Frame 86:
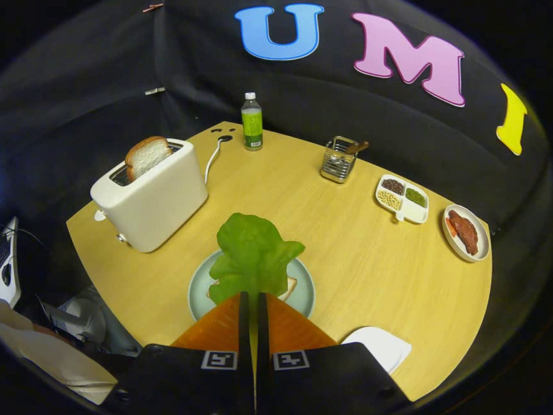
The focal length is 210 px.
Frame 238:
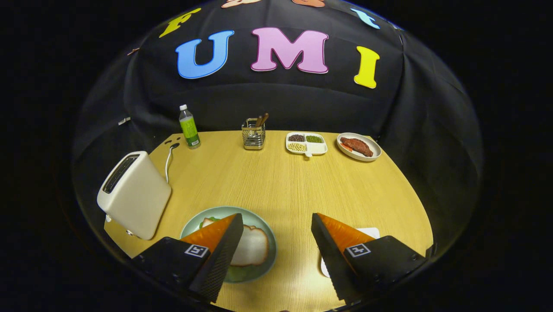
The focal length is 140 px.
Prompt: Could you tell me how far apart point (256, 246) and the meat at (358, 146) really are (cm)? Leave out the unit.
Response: 52.2

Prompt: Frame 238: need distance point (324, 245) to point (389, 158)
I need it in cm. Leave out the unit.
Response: 57.9

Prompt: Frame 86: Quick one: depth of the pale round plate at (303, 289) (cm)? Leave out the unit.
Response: 31.3

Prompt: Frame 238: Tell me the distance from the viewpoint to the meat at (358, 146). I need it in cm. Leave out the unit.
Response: 50.2

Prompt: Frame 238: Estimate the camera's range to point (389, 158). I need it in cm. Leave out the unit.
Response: 47.5

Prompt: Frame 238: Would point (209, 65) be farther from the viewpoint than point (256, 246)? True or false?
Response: True.

